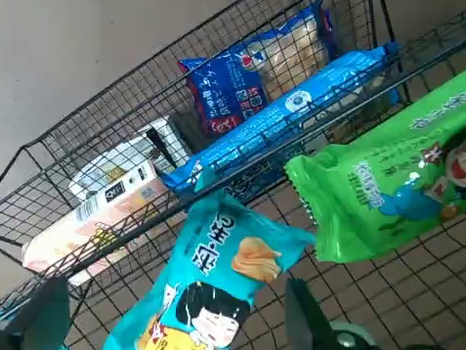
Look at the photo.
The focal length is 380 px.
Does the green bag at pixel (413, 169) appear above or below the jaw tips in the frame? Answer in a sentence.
In the frame, the green bag at pixel (413, 169) is above the jaw tips.

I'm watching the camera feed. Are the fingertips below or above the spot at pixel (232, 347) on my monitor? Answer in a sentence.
The fingertips appear above the spot at pixel (232, 347) in the picture.

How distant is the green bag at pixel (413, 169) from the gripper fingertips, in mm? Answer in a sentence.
From the fingertips, the distance to the green bag at pixel (413, 169) comes to 101 mm.

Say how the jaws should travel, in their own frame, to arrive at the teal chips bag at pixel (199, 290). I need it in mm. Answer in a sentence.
Reaching the teal chips bag at pixel (199, 290) means the fingers travel 8 mm right, 2 mm down and 3 mm back.

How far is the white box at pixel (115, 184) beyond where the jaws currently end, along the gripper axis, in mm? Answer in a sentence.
Looking down the gripper's axis, the fingertips are behind the white box by 198 mm.

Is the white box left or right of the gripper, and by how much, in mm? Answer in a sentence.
The lateral move that lines the hand up with the white box is 71 mm left.

